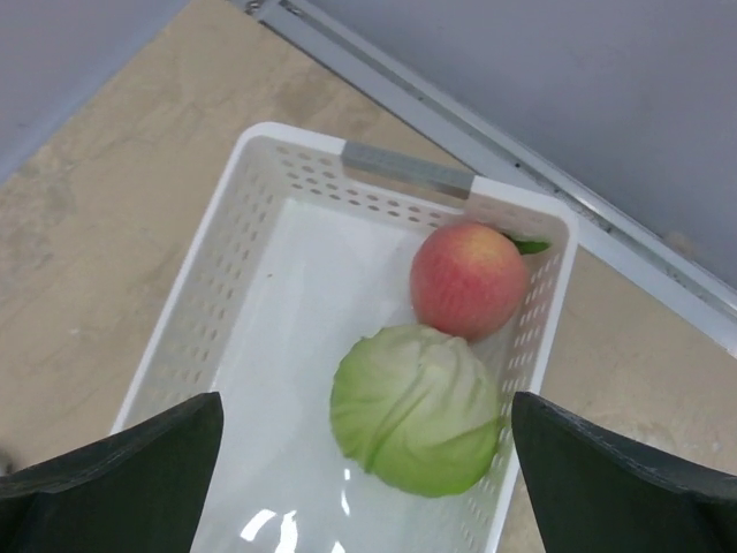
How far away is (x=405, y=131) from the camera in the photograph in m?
0.40

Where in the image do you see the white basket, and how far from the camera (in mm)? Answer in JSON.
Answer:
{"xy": [222, 265], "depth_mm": 328}

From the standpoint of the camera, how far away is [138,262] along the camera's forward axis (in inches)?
15.13

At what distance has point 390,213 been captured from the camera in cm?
35.3

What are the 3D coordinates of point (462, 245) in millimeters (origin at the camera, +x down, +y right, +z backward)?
(-18, 55, -292)

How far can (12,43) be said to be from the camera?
14.44 inches

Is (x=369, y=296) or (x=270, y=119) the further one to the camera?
(x=270, y=119)

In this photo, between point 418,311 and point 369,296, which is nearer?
point 418,311

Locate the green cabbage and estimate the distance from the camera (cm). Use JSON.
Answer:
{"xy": [415, 408], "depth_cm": 24.8}

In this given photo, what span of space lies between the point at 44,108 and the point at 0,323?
0.588 ft

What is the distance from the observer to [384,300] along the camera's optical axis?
35.7 cm

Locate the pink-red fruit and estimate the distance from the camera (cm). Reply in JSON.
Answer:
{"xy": [468, 280], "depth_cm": 28.6}

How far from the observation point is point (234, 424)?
0.34 m

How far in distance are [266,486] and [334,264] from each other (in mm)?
159

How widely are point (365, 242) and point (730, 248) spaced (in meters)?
0.26

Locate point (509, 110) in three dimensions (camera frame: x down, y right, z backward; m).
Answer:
(-0.135, 0.114, -0.404)

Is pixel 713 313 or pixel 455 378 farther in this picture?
pixel 713 313

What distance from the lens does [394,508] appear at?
32.1cm

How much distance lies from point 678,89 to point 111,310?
1.321 feet

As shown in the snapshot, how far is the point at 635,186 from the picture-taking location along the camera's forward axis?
1.216 feet
